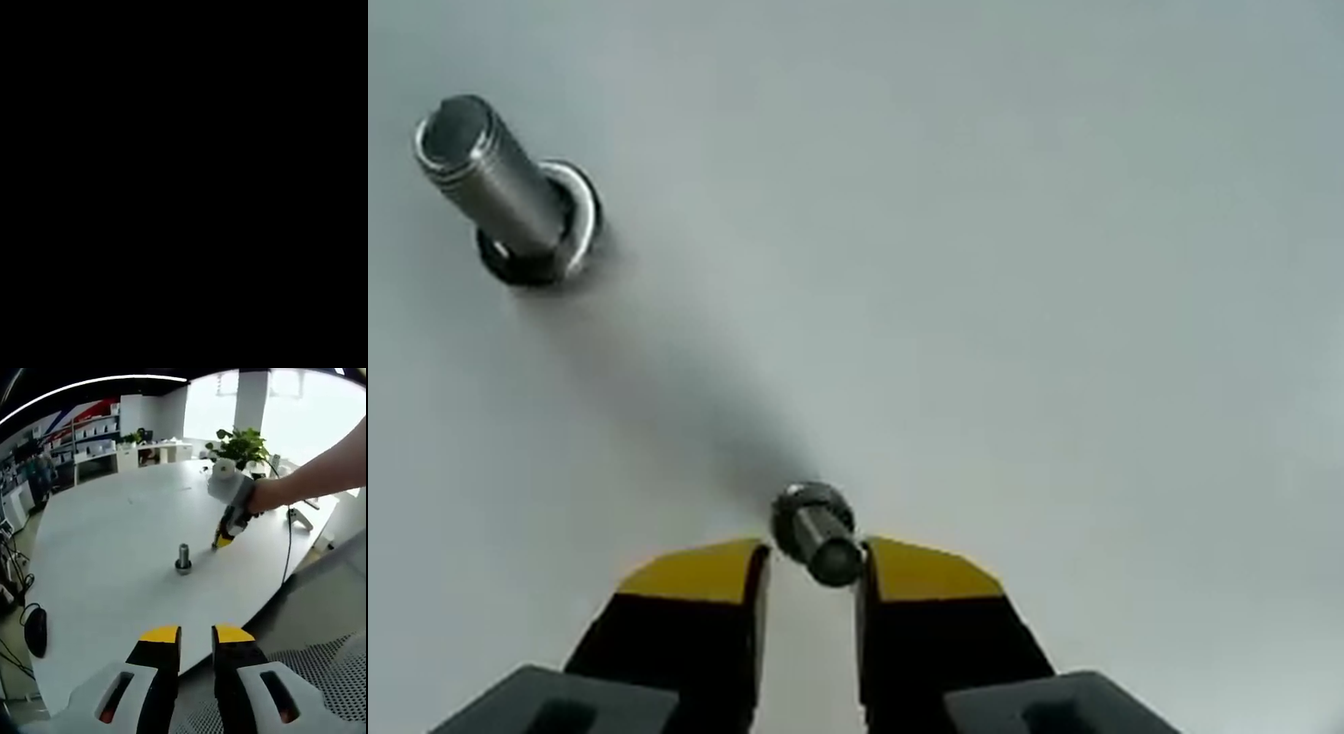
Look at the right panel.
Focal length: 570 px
Looking at this photo, is the stud at x=487, y=175 or point x=935, y=193 farther from where the picture was taken?
point x=935, y=193
Of point x=1163, y=519 and point x=464, y=637, is the latter farther from the camera? Yes or no?
no
Note to self: check how much farther point x=1202, y=274 is from the camera than point x=410, y=288. Give it in inches. No need to be exact. Just the number.
2
the camera and point x=613, y=177 less than 10 inches apart? Yes or no?
yes
What distance is there between point x=1021, y=196 and the stud at x=487, y=175, in inches? No need to be exact. Just the number.
6
Camera distance of point x=1021, y=196, in inches? No need to be exact. Just the number.
7
